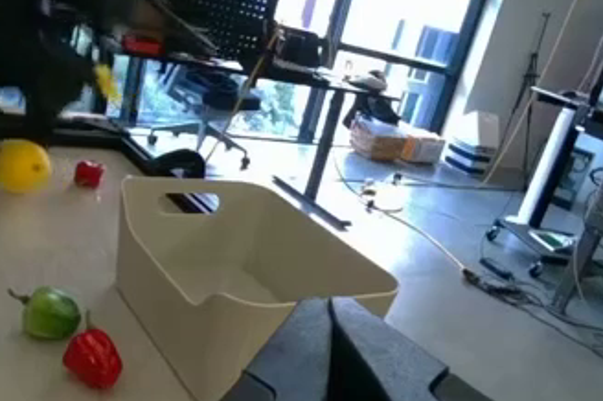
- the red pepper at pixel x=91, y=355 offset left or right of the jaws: 0.120 m to the left
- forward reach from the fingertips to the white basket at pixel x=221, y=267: 0.385 m
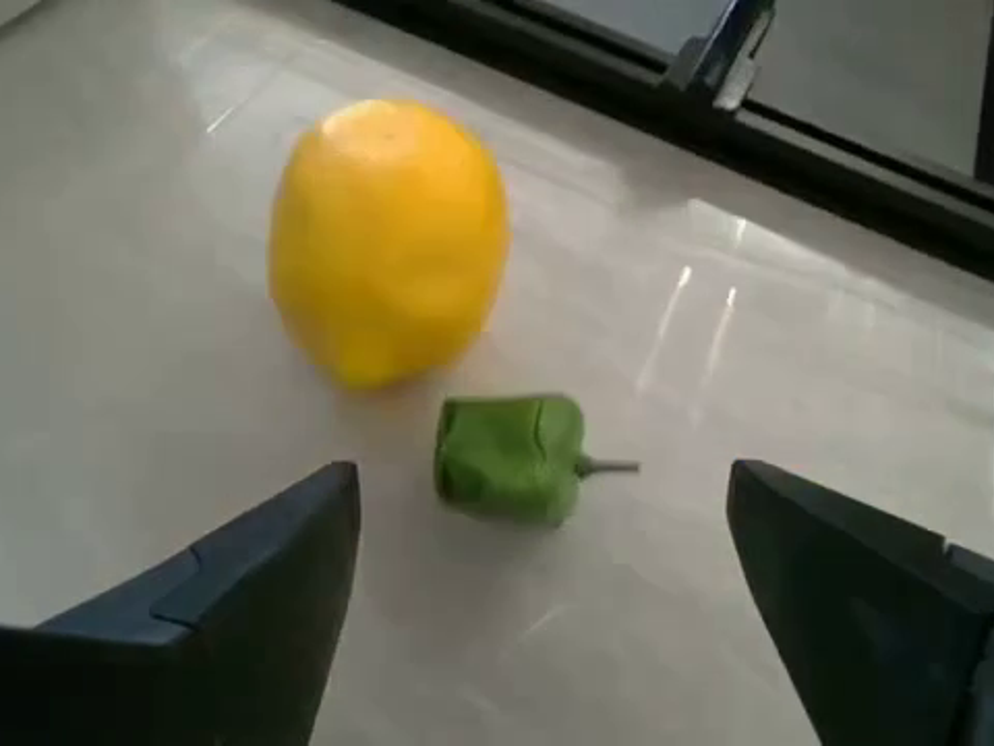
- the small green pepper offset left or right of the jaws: 0.006 m to the left
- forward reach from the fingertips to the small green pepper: 0.028 m
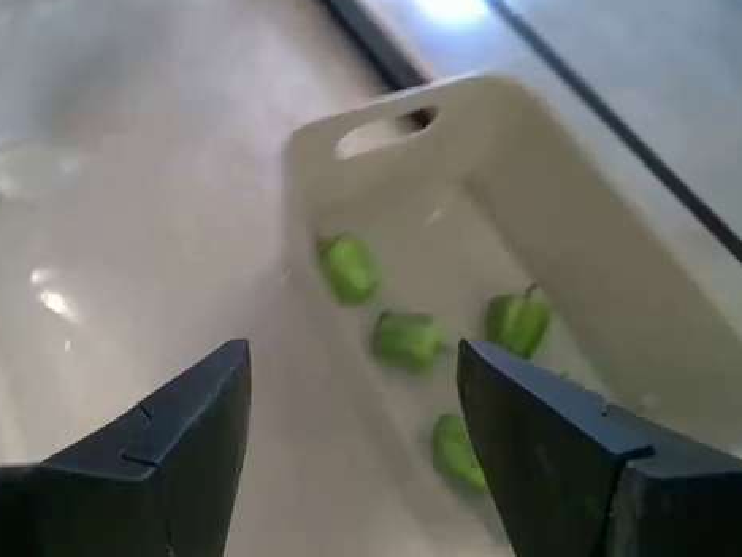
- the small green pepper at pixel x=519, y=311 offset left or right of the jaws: 0.090 m to the right
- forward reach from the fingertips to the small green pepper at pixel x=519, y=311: 0.136 m
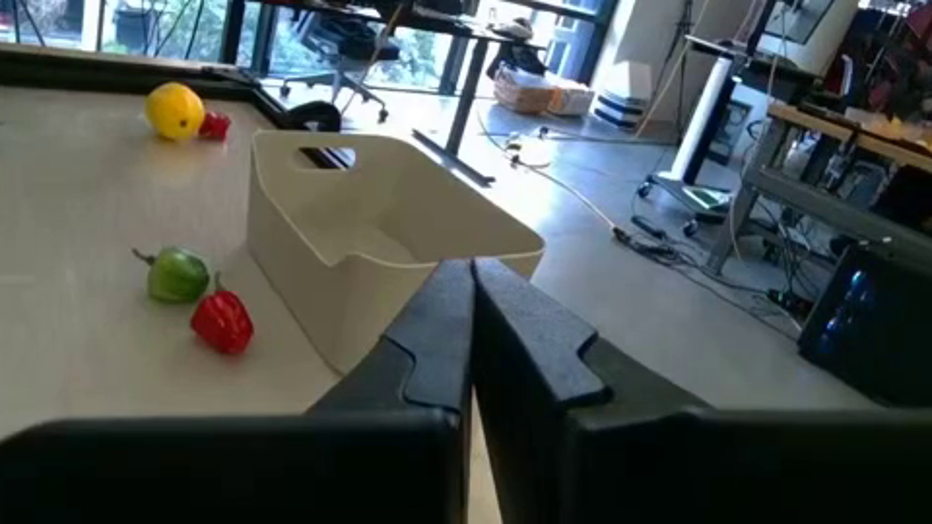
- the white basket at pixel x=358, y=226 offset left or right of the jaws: 0.063 m to the left
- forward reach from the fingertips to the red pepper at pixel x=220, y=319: 0.199 m
